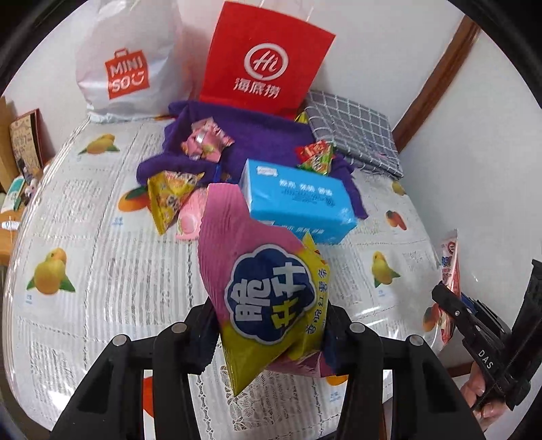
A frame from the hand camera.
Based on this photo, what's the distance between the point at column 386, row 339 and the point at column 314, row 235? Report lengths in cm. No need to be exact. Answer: 22 cm
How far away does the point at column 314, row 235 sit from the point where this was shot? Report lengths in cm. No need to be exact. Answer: 28 cm
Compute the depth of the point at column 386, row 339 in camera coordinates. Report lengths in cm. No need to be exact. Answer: 7 cm
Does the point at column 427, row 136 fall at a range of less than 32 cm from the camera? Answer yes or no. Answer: No
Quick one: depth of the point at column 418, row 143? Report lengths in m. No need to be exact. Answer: 0.57 m
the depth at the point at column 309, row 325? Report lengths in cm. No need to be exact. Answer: 8 cm
